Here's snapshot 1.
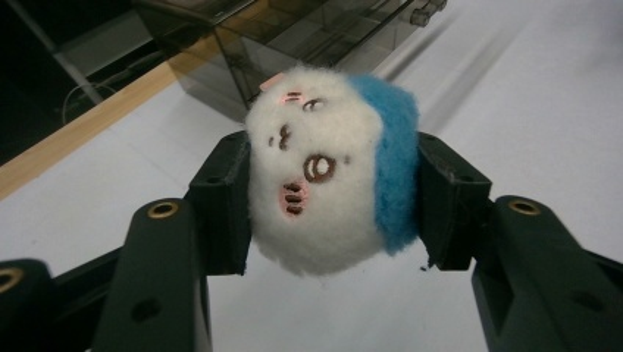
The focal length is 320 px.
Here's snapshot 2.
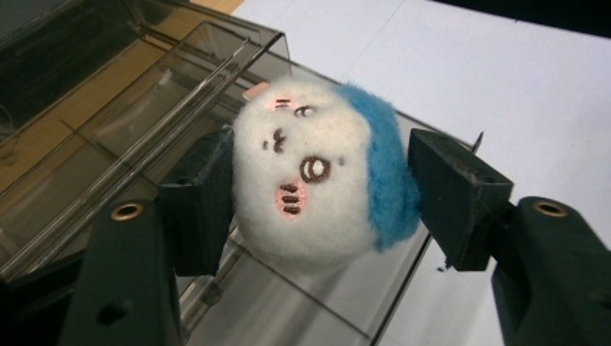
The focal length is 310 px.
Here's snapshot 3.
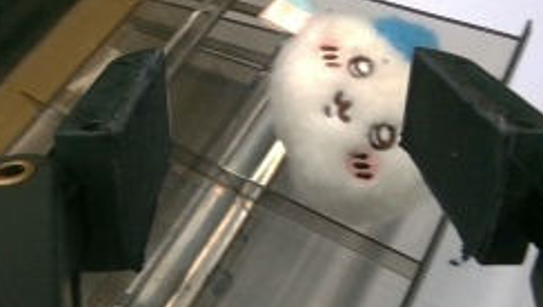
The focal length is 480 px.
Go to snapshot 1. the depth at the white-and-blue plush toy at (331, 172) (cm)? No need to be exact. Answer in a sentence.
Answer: From the look of it, the white-and-blue plush toy at (331, 172) is 9 centimeters from the camera.
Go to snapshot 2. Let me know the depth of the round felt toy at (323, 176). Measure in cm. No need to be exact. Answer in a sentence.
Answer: The range from the camera to the round felt toy at (323, 176) is 9 centimeters.
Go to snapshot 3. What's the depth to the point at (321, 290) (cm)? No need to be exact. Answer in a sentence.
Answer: Along the camera's viewing axis, the point at (321, 290) is 21 centimeters out.
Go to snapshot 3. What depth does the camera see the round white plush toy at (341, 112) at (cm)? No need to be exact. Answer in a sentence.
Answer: The round white plush toy at (341, 112) is at a depth of 13 centimeters.
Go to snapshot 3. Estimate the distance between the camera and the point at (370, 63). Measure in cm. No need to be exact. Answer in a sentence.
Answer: Measured from the camera, the point at (370, 63) is 14 centimeters away.
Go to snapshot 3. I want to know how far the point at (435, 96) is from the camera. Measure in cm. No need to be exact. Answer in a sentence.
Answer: The z-distance from the camera to the point at (435, 96) is 10 centimeters.
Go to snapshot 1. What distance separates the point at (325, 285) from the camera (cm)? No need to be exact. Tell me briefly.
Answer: The point at (325, 285) is at a depth of 19 centimeters.
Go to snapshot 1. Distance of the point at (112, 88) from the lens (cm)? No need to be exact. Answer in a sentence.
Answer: The point at (112, 88) appears at a camera distance of 143 centimeters.
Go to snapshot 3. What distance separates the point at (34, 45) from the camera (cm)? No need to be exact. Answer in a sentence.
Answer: Looking through the camera, the point at (34, 45) is about 24 centimeters away.
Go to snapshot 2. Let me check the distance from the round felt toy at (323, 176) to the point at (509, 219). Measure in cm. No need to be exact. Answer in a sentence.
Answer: The estimated distance from the point at (509, 219) to the round felt toy at (323, 176) is 5 centimeters.
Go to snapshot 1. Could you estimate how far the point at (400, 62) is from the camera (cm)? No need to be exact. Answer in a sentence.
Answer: Measured from the camera, the point at (400, 62) is 32 centimeters away.
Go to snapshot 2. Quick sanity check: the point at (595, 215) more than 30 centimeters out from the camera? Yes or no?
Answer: no
